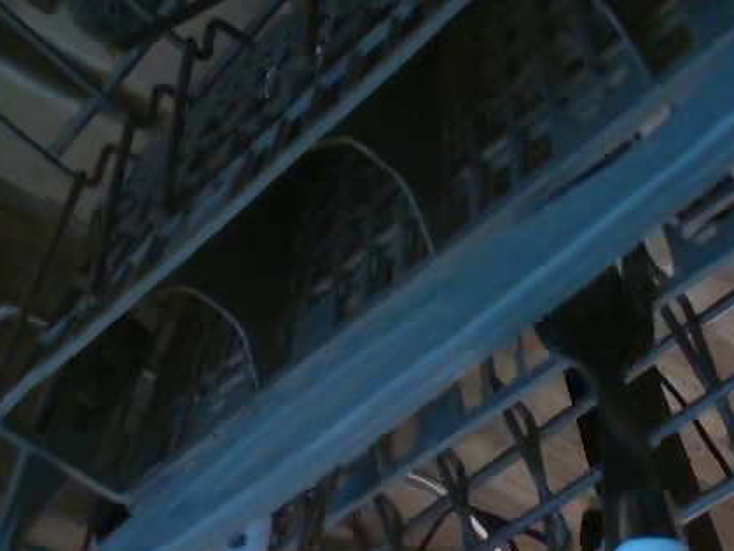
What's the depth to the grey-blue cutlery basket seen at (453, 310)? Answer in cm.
14.2 cm

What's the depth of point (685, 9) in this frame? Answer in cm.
20.8 cm

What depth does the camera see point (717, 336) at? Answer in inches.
55.2 in

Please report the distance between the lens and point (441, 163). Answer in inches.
10.1 in

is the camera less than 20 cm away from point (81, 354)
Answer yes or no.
no

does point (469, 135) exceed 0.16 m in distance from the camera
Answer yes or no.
yes

